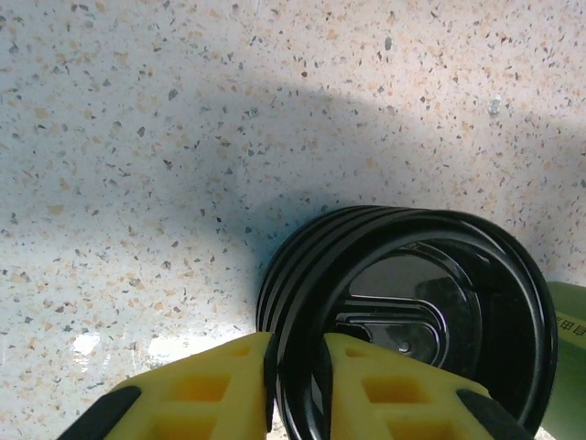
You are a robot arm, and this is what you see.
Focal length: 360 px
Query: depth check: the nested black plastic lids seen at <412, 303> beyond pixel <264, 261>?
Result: No
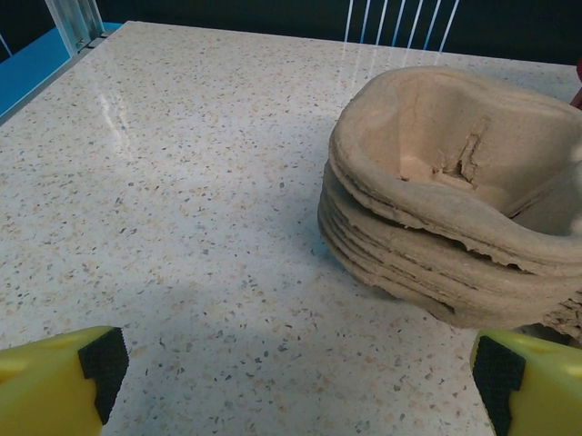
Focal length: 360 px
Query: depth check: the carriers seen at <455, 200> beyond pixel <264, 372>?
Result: No
